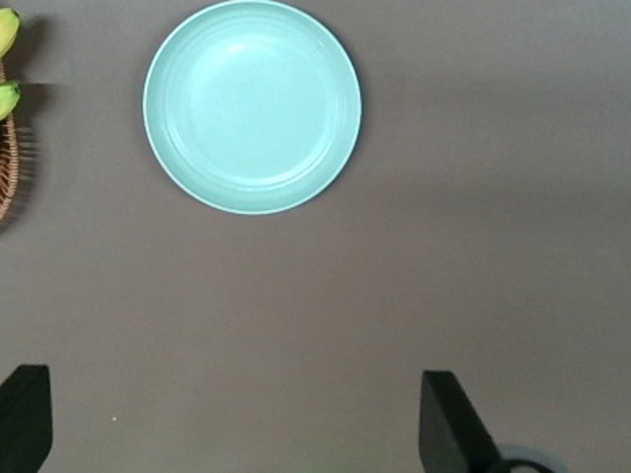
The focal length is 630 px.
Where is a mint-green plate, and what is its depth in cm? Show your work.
Location: (250, 85)
Edge pixels: (143, 106), (360, 106)
Size in the image = 360 - 143 = 217 px
True size ≈ 19.9 cm
Distance = focal length × true size / size in the image = 630 × 19.9 / 217 = 57.8 cm
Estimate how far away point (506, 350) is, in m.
0.65
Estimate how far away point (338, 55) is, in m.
0.57
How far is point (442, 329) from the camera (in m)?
0.65
